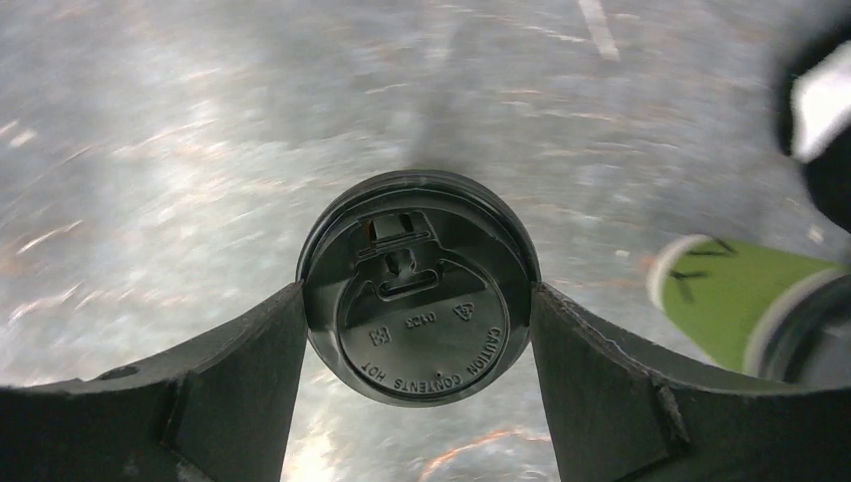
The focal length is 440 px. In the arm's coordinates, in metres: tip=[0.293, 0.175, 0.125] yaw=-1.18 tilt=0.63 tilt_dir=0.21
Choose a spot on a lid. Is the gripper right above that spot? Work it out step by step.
Lid: at (417, 263)
Spot straight below the gripper: (418, 291)
Error right in the image ≈ -0.001 m
Error up in the image ≈ 0.011 m
Image right, in the arm's axes = (cos(yaw), sin(yaw)) = (cos(-1.18), sin(-1.18)) = (0.381, -0.925)
Image up, in the arm's axes = (-sin(yaw), cos(yaw)) = (0.925, 0.381)
Move = error right * image right + error up * image up = -0.001 * (0.381, -0.925) + 0.011 * (0.925, 0.381) = (0.010, 0.005) m
Target = tip + move = (0.293, 0.175) + (0.010, 0.005) = (0.303, 0.180) m
Length of the move = sqrt(0.010^2 + 0.005^2) = 0.011 m
Lined up (within 0.02 m)? 0.011 < 0.02, so yes
